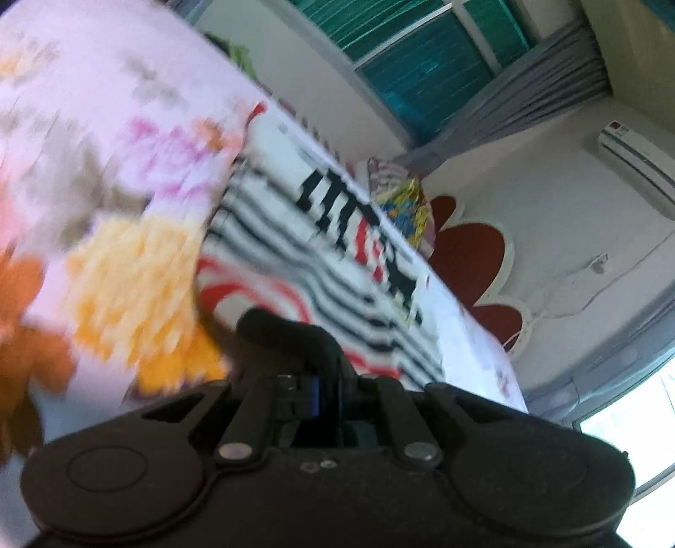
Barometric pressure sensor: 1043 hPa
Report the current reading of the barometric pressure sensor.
1043 hPa
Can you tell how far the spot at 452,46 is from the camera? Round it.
1.5 m.
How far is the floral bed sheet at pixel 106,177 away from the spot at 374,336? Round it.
0.3 m.
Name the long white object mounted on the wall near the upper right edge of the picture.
An air conditioner
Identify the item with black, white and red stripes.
It is a piece of striped fabric, possibly a garment.
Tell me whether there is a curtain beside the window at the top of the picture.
Yes, a grey curtain hangs beside that window.
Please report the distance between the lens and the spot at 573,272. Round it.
1.3 m.
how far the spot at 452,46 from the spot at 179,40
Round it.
2.0 m.
